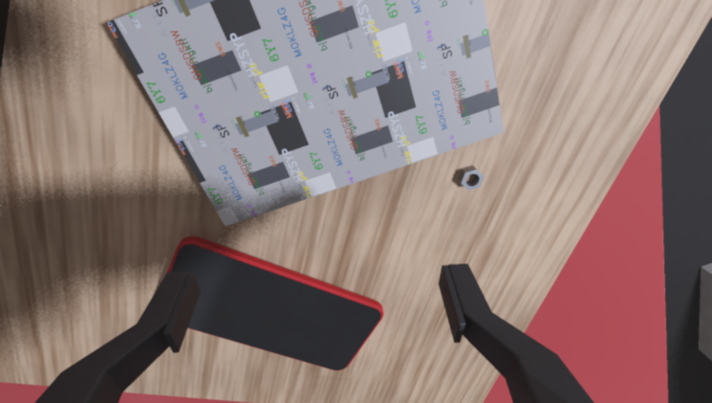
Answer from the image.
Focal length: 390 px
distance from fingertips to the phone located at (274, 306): 5.7 inches
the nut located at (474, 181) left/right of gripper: right
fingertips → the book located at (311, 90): 4.1 inches
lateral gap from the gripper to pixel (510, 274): right: 5.2 inches
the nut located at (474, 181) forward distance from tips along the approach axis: 4.1 inches
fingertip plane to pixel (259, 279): 3.2 inches
